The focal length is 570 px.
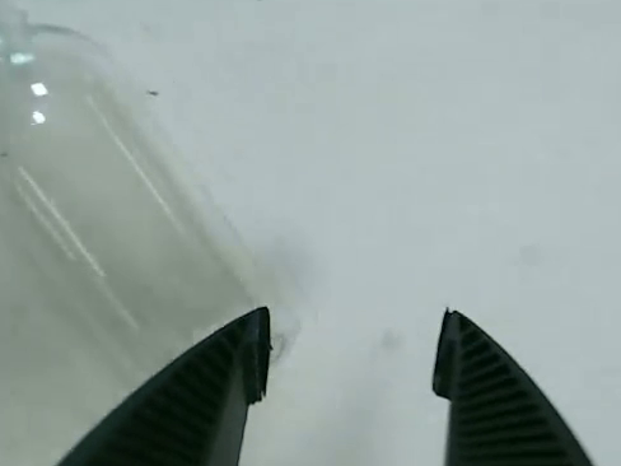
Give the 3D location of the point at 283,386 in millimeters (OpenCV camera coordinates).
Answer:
(-8, 47, 175)

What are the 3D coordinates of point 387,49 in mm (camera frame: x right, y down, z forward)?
(21, -50, 156)

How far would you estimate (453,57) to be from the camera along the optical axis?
0.518 feet

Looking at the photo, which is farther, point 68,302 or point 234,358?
point 68,302

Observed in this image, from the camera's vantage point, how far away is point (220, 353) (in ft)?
0.382

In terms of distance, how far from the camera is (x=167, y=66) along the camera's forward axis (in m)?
0.155

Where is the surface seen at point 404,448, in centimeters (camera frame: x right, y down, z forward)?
(3.0, 6.9, 18.2)

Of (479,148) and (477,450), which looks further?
(479,148)

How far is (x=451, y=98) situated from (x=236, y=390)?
99 millimetres

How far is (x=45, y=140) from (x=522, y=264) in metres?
0.140

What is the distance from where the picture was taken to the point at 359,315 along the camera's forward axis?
0.563 ft

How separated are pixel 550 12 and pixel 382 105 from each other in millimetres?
52

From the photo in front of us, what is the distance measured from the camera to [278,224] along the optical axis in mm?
165

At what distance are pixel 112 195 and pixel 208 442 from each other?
3.53 inches

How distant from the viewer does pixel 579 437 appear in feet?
0.601

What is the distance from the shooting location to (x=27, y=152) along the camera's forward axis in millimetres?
158

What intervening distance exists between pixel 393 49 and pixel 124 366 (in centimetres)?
12.0

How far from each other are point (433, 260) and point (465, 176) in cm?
2.6

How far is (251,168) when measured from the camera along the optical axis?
6.35 inches

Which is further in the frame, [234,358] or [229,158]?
[229,158]

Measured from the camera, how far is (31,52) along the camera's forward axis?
153 millimetres
